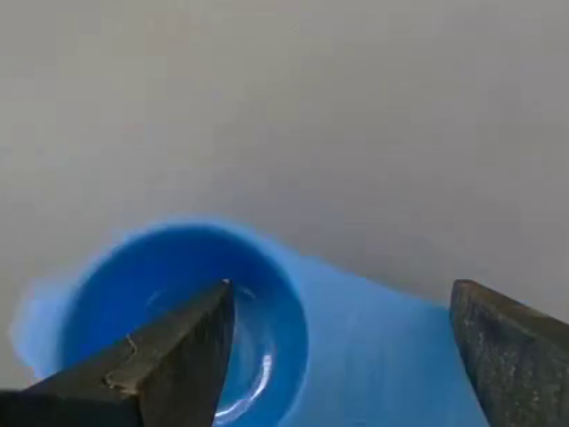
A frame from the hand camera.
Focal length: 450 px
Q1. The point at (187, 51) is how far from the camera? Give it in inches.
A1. 5.7 inches

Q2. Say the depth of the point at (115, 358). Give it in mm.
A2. 68 millimetres

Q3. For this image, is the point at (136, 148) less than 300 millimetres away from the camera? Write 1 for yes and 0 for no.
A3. 1

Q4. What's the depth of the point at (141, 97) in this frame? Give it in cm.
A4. 14.9 centimetres

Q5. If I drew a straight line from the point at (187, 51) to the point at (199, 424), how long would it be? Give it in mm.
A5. 112 millimetres

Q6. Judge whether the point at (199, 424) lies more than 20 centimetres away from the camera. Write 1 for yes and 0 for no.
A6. 0

